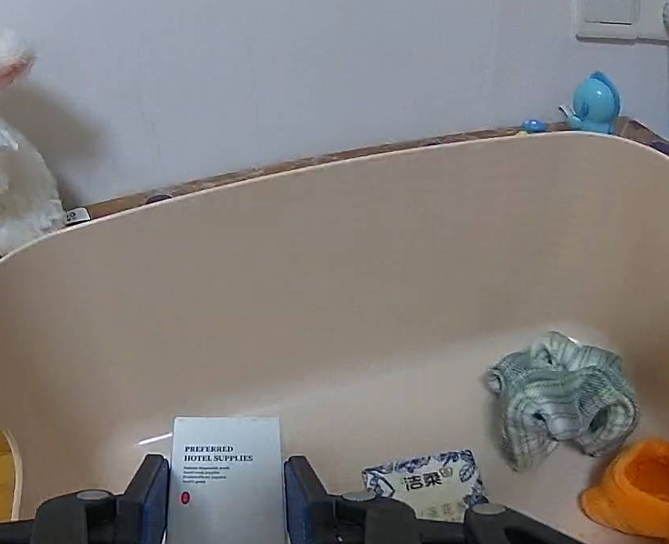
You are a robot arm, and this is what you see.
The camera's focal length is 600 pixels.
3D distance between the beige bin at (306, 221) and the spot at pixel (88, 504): 6.4 in.
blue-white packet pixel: (426, 484)
